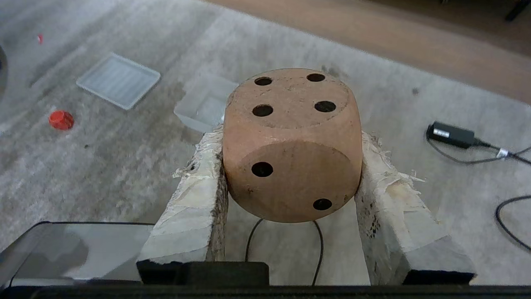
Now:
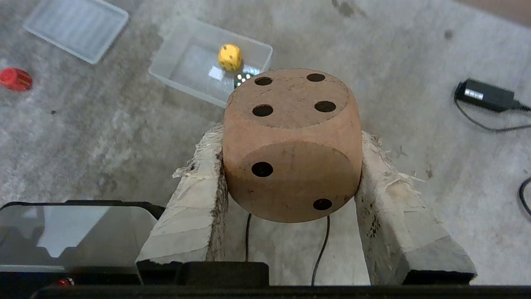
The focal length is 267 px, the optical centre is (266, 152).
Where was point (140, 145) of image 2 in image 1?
[157, 174]
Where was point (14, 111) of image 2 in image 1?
[53, 146]
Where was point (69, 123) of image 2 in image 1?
[98, 155]
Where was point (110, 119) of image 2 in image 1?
[134, 152]
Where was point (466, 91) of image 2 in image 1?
[434, 130]
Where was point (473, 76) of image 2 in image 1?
[439, 120]
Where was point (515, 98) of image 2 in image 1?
[476, 136]
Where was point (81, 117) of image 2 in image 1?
[109, 150]
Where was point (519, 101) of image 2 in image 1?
[479, 139]
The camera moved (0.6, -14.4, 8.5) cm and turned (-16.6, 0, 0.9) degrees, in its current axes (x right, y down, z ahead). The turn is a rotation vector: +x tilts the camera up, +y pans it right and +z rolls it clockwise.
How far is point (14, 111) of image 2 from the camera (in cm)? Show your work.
In image 1: (53, 146)
Lens distortion: small
With the camera's turn undone = (53, 146) rotated by (16.6, 0, -0.9) degrees = (42, 69)
Shift in y = 69 − 111 = -42 px
Pixels from centre = 69 − 152 = -83 px
Depth = (focal length × move down − pixels from centre × move ahead) / shift = (267 × (-14.4) − (-83) × 8.5) / (-42) = (-3844.8 − (-705.5)) / (-42) = -3139.3 / (-42) = 74.7 cm
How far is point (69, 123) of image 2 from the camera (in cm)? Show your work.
In image 1: (98, 155)
Lens distortion: small
With the camera's turn undone = (98, 155) rotated by (16.6, 0, -0.9) degrees = (91, 78)
Shift in y = 78 − 123 = -45 px
Pixels from centre = 78 − 152 = -74 px
Depth = (focal length × move down − pixels from centre × move ahead) / shift = (267 × (-14.4) − (-74) × 8.5) / (-45) = (-3844.8 − (-629)) / (-45) = -3215.8 / (-45) = 71.5 cm
